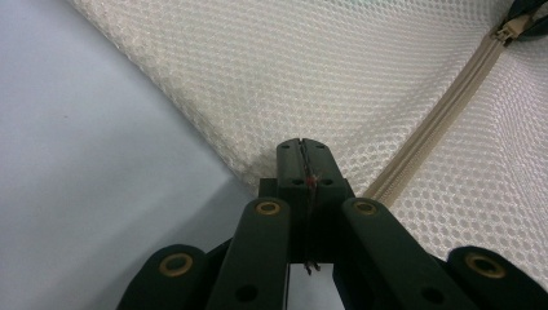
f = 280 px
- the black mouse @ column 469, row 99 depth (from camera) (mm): Not visible.
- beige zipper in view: True.
